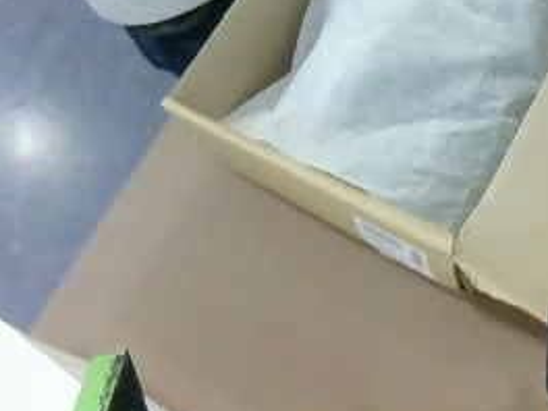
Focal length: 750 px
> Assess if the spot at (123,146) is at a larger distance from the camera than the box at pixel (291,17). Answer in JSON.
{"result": true}
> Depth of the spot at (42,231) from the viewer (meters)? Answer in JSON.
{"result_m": 1.837}
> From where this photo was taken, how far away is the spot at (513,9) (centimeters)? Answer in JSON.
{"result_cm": 46.3}
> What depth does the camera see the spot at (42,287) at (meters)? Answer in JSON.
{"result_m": 1.785}
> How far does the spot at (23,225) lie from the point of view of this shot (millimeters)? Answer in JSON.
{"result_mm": 1858}
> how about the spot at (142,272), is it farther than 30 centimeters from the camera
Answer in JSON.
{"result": true}
